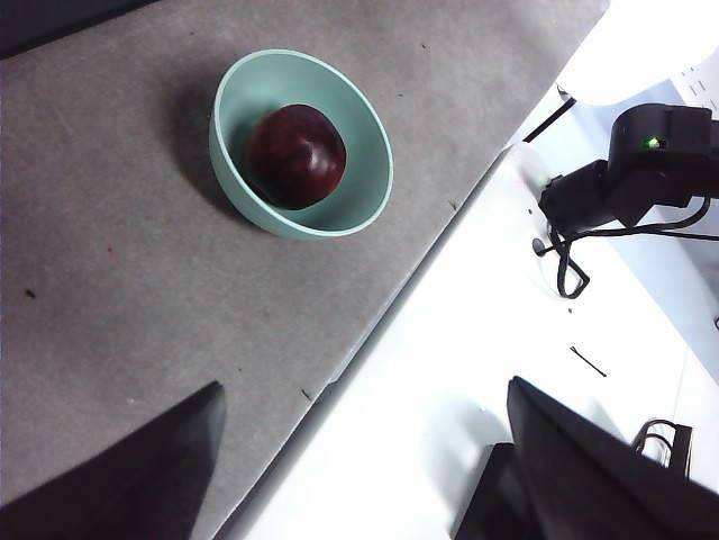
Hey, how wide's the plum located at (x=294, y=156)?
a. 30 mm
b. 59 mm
b

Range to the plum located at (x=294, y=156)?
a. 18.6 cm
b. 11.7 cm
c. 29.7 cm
c

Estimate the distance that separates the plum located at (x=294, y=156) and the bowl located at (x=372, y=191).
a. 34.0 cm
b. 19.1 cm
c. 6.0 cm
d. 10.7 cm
c

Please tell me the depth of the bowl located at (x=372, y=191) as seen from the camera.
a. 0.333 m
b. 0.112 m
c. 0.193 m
a

